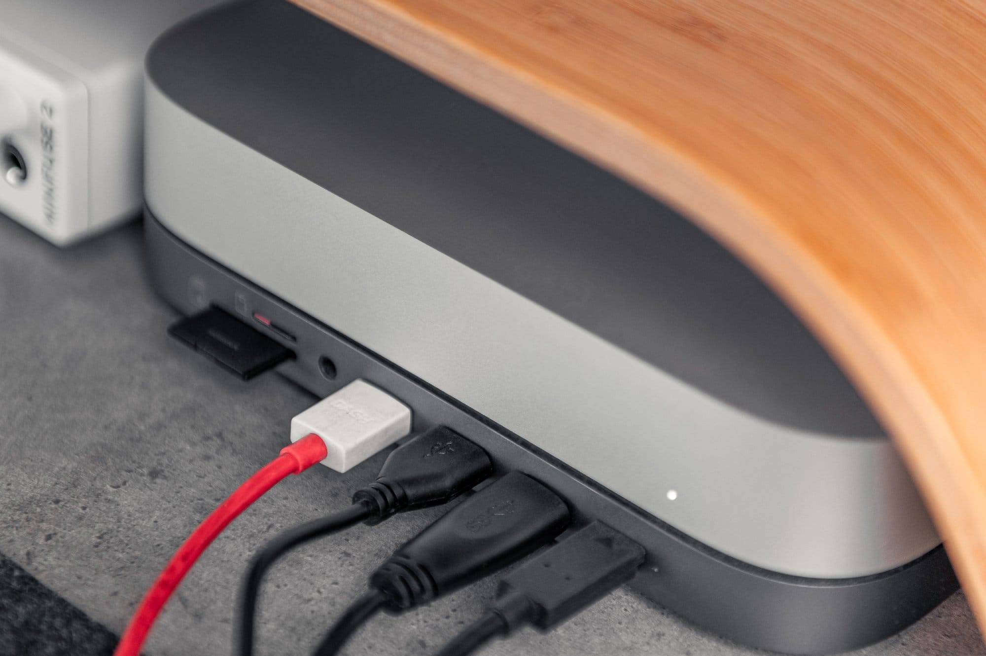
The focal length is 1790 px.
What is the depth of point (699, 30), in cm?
31.0
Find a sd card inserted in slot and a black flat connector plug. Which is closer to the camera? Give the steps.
Sd card inserted in slot: at (229, 342), depth ~ 39.7 cm
Black flat connector plug: at (472, 540), depth ~ 33.9 cm
Compare the depths: 33.9 < 39.7
Closer to the camera: black flat connector plug
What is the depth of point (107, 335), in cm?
41.4
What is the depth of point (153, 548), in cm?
35.2
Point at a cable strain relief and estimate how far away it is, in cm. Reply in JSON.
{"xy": [403, 584], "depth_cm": 32.8}
